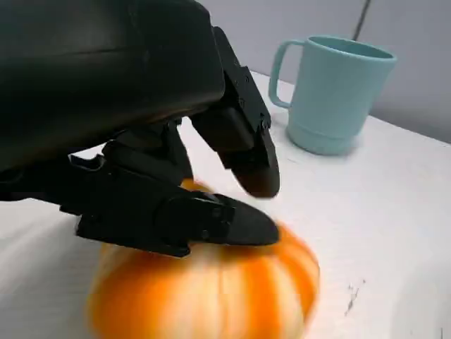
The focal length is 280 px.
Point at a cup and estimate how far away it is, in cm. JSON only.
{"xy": [343, 72], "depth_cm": 23.3}
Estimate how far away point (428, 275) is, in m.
0.171
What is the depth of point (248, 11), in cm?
46.3
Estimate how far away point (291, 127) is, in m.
0.297
